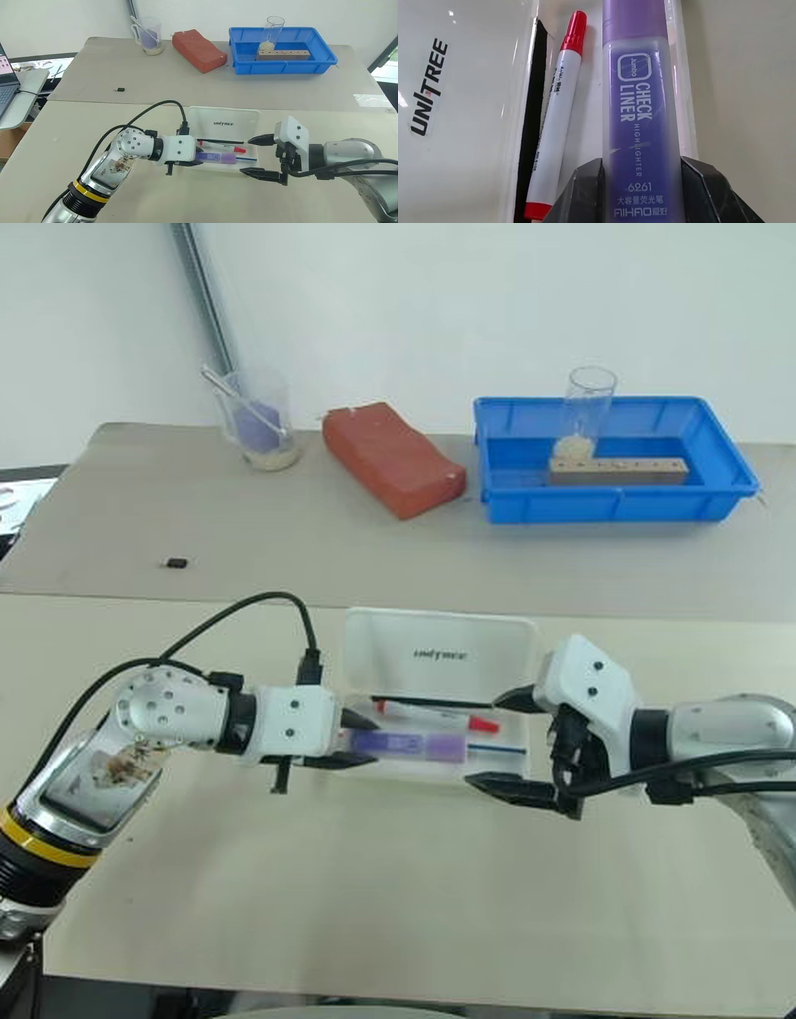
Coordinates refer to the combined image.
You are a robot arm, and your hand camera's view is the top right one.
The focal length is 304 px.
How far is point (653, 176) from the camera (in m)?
0.09
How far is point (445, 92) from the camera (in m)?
0.15
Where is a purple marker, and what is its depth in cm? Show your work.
Location: (638, 122)
Edge pixels: (603, 125), (677, 123)
Apparent span = √((677 - 603)² + (125 - 123)²) = 74 px
Physical span ≈ 2.2 cm
Distance from the camera = focal length × physical span / apparent span = 304 × 2.2 / 74 = 9.0 cm
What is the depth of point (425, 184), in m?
0.13
